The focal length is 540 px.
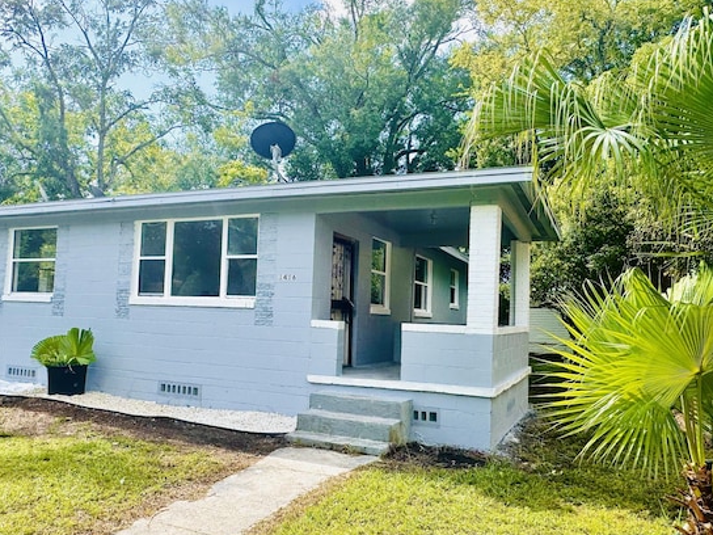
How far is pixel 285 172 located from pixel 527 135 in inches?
729

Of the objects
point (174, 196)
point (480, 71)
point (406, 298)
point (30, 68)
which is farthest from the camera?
point (30, 68)

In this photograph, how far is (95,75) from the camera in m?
22.4

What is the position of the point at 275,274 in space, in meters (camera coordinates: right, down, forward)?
(-1.09, 0.10, 7.26)

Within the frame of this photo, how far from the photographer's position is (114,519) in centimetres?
380

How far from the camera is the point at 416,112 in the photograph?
2038 cm

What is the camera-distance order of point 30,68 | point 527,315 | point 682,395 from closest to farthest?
point 682,395 → point 527,315 → point 30,68

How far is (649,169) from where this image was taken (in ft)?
10.3

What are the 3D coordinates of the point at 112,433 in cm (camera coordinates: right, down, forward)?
(-284, 193, 620)

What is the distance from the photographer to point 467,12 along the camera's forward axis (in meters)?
21.2

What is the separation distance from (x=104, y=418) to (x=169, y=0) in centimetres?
2136

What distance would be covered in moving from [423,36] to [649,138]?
1953cm

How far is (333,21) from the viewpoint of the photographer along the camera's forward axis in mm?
22839

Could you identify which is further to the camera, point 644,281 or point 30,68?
point 30,68

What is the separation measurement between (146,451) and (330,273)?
3.33 m

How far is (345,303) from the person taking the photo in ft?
28.2

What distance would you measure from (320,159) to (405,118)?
3533 mm

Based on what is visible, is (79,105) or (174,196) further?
(79,105)

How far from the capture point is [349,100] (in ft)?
65.6

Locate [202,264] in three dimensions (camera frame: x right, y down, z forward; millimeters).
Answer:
(-2261, -47, 7894)

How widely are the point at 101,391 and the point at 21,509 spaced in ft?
15.6

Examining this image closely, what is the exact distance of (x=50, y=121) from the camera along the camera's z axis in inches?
826

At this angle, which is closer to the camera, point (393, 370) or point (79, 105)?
point (393, 370)
